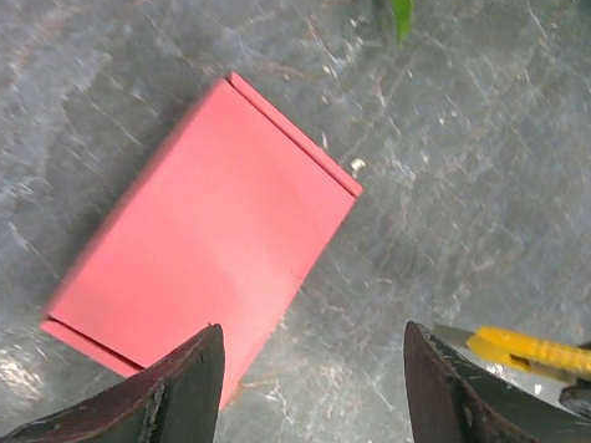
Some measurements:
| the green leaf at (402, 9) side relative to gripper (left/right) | right |
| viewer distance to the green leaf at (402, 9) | 0.239 m |
